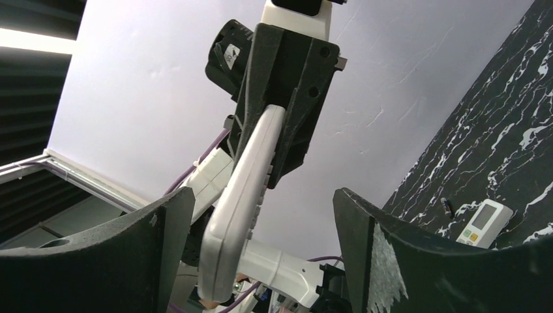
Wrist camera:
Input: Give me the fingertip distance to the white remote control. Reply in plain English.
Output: 15.8 inches from the fingertips.
